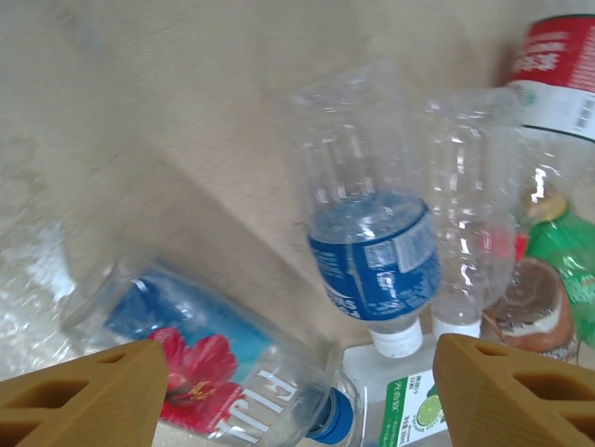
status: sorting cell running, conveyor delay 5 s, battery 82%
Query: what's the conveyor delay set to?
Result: 5 s
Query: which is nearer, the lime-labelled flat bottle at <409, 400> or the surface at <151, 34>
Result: surface at <151, 34>
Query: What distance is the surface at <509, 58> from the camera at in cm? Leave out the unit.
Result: 26.3
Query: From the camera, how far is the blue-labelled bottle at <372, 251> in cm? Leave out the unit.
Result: 16.5
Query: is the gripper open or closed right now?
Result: The gripper is open.
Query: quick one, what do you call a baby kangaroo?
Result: A joey
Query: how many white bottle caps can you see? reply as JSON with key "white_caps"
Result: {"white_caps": 2}
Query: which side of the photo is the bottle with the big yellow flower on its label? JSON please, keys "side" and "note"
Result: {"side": "left", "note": "the flower is red, not yellow"}
